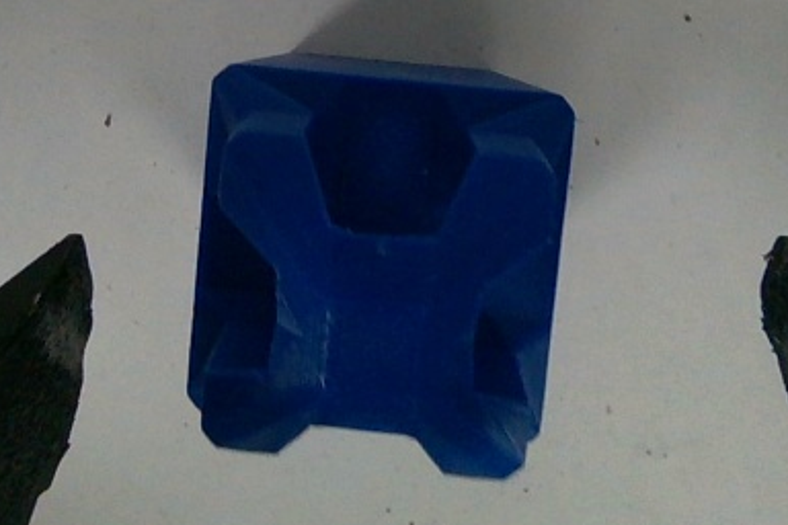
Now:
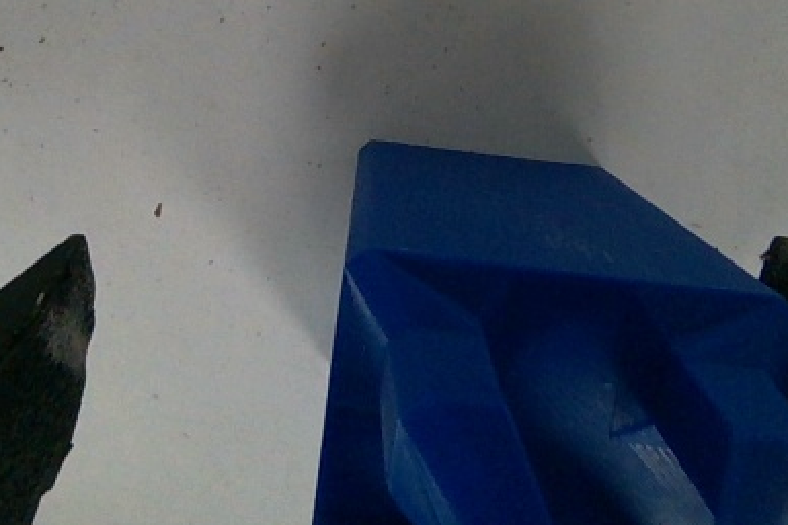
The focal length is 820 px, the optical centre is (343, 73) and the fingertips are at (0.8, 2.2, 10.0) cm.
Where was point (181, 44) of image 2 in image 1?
out of view
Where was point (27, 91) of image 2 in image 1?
out of view
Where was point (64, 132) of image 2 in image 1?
[26, 54]
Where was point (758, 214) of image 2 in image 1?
[632, 108]
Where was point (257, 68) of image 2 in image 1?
out of view
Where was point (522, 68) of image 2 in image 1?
out of view
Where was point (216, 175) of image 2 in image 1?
[157, 87]
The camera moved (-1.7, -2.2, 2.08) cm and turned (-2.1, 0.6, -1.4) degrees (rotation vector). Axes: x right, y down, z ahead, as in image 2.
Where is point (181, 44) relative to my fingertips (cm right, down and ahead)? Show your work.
Same point in image 1: out of view, so can't triangulate
Depth by eye ~ 14.2 cm
Right of the camera = (x - centre x) * depth / focal length = (181 - 343) * 14.2 / 820 = -2.8 cm
Down from the camera = (y - centre y) * depth / focal length = (44 - 73) * 14.2 / 820 = -0.5 cm
Offset = (right, down, depth) - fingertips = (-2.8, -0.5, 14.2) - (0.8, 2.2, 10.0) = (-3.6, -2.7, 4.2) cm
Between the fingers? no
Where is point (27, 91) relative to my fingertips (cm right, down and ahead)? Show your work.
Same point in image 1: out of view, so can't triangulate
Depth by eye ~ 14.4 cm
Right of the camera = (x - centre x) * depth / focal length = (27 - 343) * 14.4 / 820 = -5.5 cm
Down from the camera = (y - centre y) * depth / focal length = (91 - 73) * 14.4 / 820 = 0.3 cm
Offset = (right, down, depth) - fingertips = (-5.5, 0.3, 14.4) - (0.8, 2.2, 10.0) = (-6.3, -1.9, 4.4) cm
Between the fingers? no
